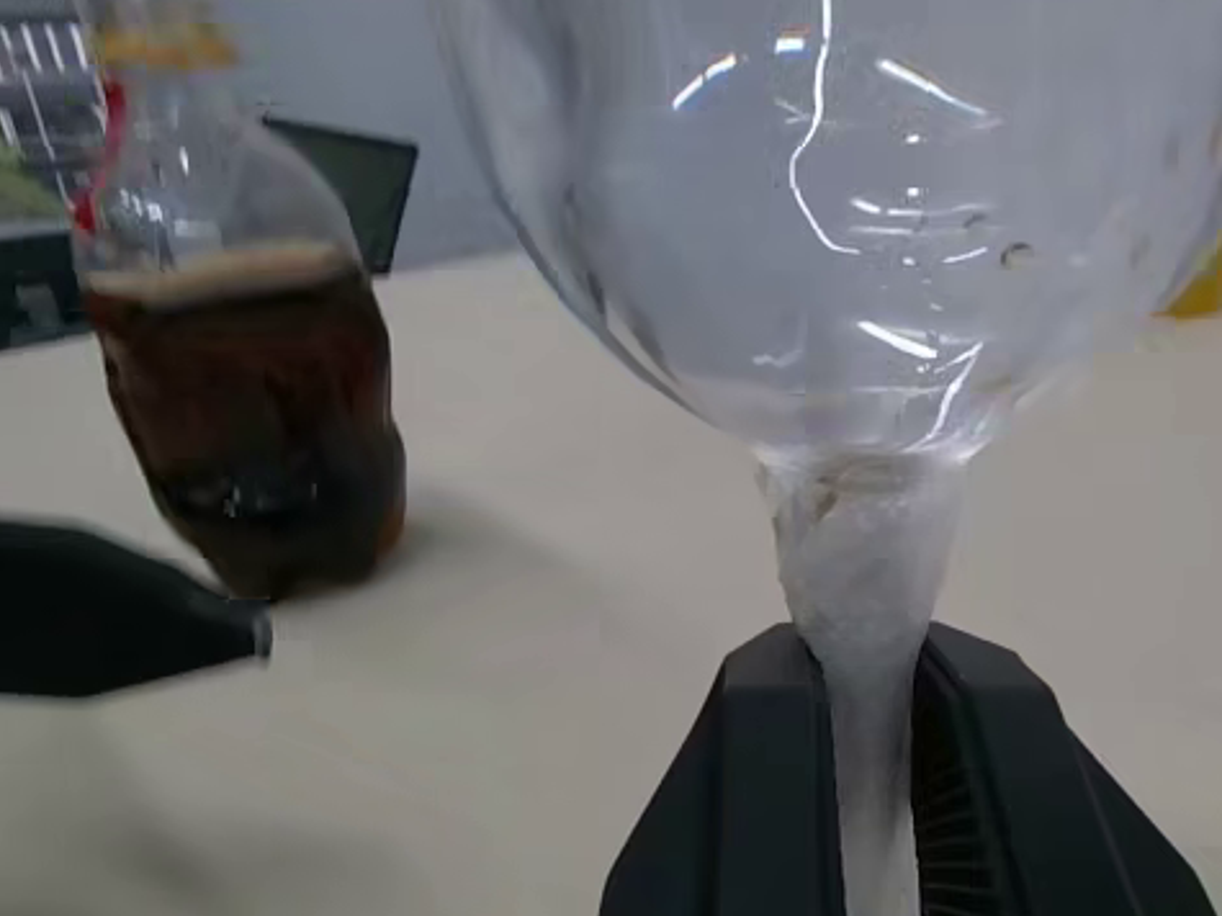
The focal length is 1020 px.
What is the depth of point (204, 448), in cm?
26.7
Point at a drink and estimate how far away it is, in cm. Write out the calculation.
Pixel: (245, 353)
Opposite edges: (222, 254), (297, 587)
Apparent size = sqrt((297 - 222)^2 + (587 - 254)^2) = 341 px
True size ≈ 9.4 cm
Distance from the camera = focal length * true size / apparent size = 1020 * 9.4 / 341 = 28.1 cm
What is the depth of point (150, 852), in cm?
20.1
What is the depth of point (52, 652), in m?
0.153
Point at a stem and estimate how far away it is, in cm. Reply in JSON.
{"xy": [863, 526], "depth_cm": 8.0}
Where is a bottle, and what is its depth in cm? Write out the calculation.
Pixel: (230, 302)
Opposite edges: (97, 336), (357, 245)
Apparent size = sqrt((357 - 97)^2 + (336 - 245)^2) = 275 px
True size ≈ 7.2 cm
Distance from the camera = focal length * true size / apparent size = 1020 * 7.2 / 275 = 26.7 cm
